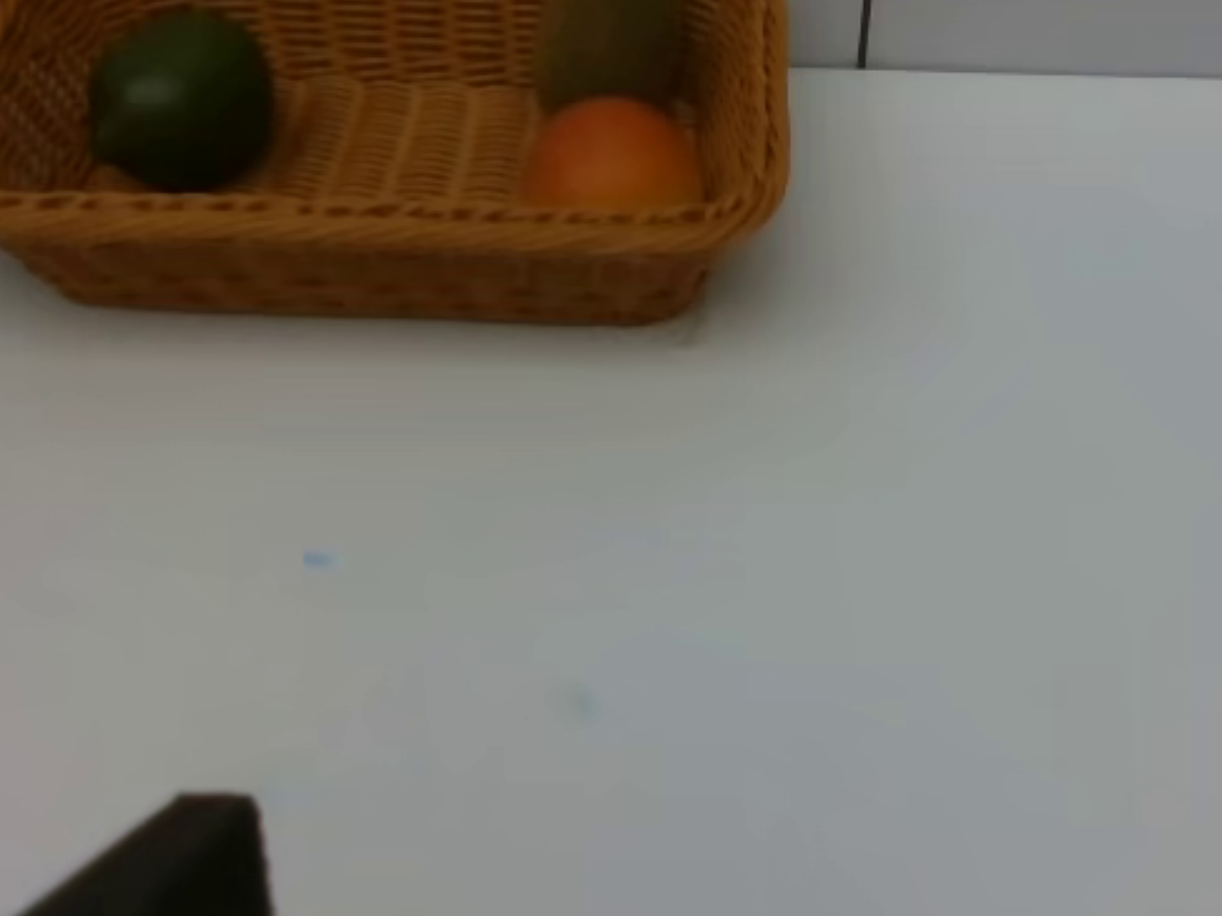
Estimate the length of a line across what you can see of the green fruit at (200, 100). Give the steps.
True span ≈ 6.6 cm
Endpoints: (91, 100), (274, 100)
Apparent span = 274 − 91 = 183 px
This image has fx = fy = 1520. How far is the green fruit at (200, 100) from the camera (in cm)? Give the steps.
Distance from the camera = focal length × true span ÷ apparent span = 1520 × 6.6 ÷ 183 = 54.8 cm
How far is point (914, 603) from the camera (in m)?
0.483
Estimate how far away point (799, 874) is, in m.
0.415
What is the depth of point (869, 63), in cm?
70.8
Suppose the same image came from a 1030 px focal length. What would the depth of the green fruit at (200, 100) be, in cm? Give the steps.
Distance from the camera = focal length × true span ÷ apparent span = 1030 × 6.6 ÷ 183 = 37.1 cm
